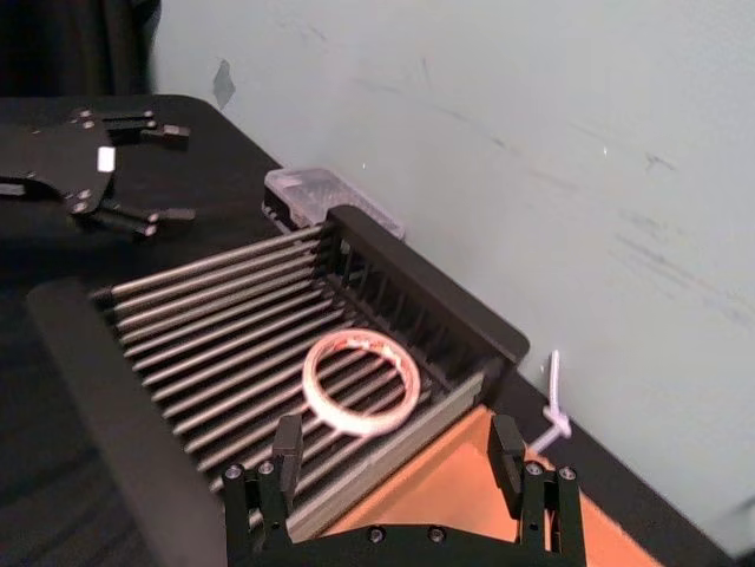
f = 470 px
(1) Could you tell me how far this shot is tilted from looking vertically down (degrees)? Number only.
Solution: 53
